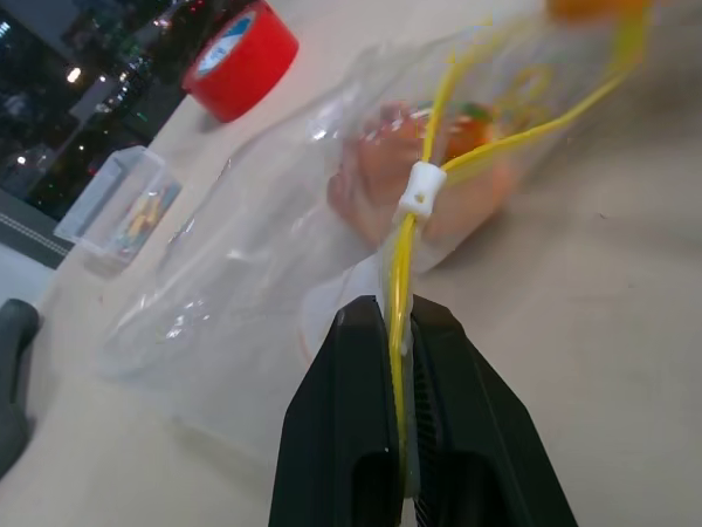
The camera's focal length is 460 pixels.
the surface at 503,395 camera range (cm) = 6.9
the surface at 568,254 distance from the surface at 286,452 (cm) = 10.8
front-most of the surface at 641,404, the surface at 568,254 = surface at 641,404
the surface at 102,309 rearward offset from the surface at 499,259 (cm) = 21.6
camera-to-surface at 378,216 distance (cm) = 16.1
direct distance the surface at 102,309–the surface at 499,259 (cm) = 33.2
